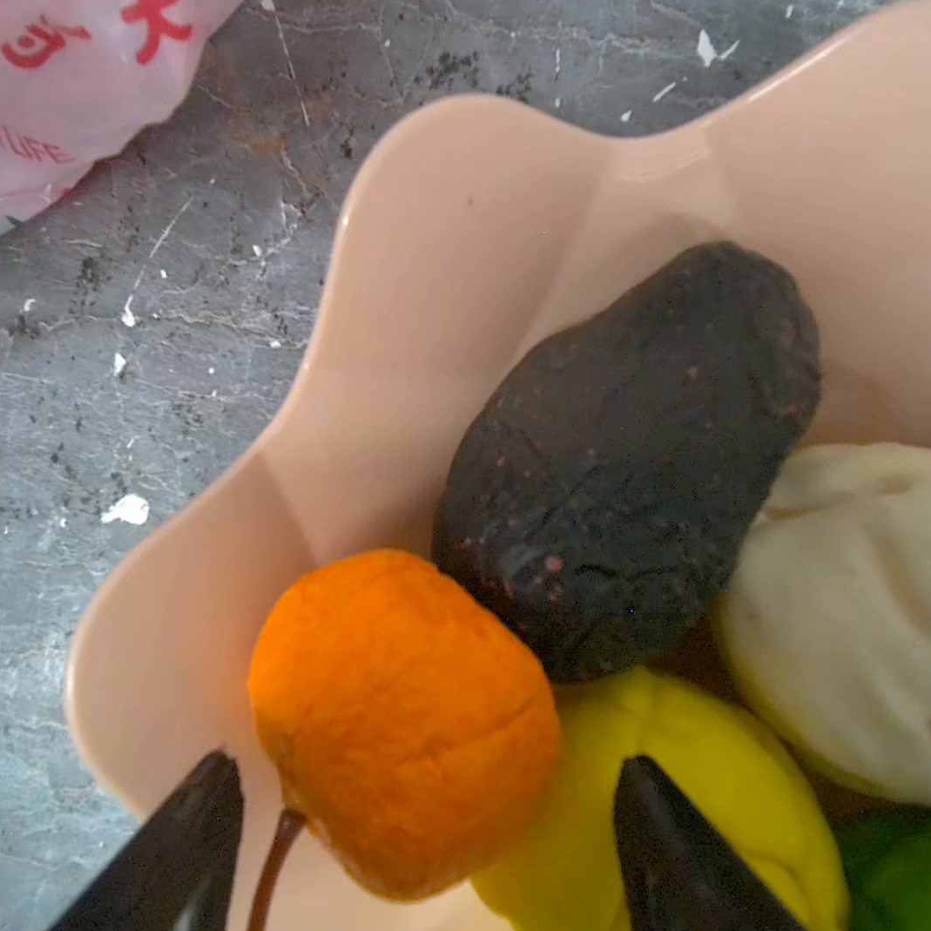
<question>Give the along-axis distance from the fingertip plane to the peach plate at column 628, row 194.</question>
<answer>6.5 cm.</answer>
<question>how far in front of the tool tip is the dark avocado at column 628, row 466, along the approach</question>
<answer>2.6 cm.</answer>
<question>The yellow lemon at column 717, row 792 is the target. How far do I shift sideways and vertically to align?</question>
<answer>Right: 5.1 cm, down: 0.8 cm.</answer>
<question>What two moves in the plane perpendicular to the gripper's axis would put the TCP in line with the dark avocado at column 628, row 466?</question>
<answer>Right: 3.5 cm, up: 4.0 cm.</answer>
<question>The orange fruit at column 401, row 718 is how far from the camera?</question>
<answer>8.8 cm.</answer>
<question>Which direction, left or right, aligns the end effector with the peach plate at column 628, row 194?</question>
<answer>Right.</answer>
